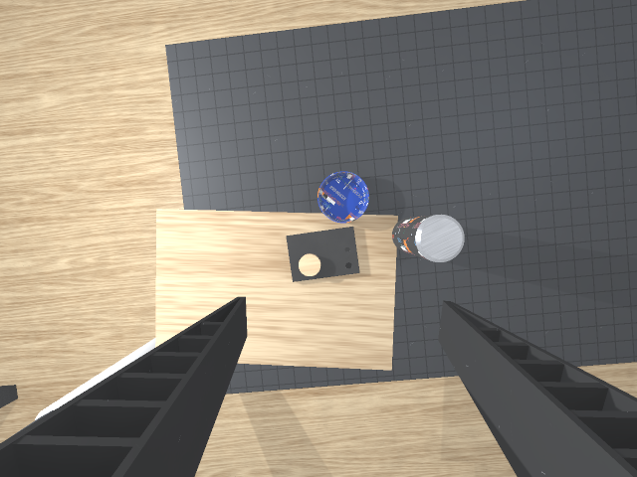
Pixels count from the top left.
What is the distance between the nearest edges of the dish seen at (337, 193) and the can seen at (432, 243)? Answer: Approx. 5.2 cm.
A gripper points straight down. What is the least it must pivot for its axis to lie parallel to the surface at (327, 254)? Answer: Approx. 90 deg.
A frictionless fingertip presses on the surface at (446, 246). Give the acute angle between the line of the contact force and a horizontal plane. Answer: Approx. 90 deg.
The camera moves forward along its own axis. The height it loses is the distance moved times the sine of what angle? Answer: Approx. 87 deg.
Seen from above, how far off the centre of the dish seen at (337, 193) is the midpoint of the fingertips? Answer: Approx. 7.9 cm.
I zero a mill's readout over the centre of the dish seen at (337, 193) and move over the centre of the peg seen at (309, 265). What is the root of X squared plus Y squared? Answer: Approx. 11.1 cm.
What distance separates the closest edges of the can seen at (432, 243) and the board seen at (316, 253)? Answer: Approx. 5.5 cm.
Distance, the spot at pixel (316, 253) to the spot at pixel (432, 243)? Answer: Approx. 18.3 cm.
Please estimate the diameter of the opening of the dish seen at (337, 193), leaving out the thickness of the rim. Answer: Approx. 7.2 cm.
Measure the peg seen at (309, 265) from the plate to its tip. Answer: Approx. 1.2 cm.
